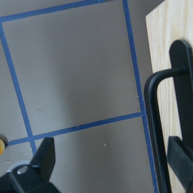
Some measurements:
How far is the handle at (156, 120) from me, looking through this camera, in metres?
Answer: 0.14 m
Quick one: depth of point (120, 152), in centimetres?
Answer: 41 cm
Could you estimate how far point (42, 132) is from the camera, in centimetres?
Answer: 39 cm
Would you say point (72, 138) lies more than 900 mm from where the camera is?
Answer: nope
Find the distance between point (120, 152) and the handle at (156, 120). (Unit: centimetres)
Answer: 29 cm
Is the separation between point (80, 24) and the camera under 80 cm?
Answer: yep
